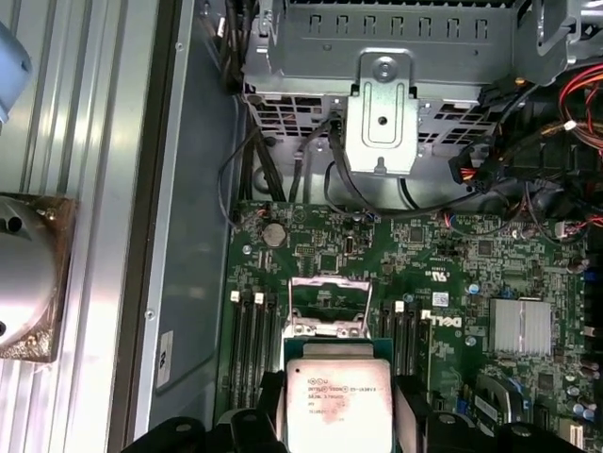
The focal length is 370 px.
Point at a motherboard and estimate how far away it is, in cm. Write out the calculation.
Pixel: (478, 309)
Opposite edges: (222, 306), (582, 336)
Size in the image = √((582 − 222)² + (336 − 306)²) = 361 px
True size ≈ 30.2 cm
Distance = focal length × true size / size in the image = 370 × 30.2 / 361 = 31.0 cm
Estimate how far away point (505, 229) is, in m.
0.32
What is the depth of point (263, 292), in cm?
32.4
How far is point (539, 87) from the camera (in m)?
0.24
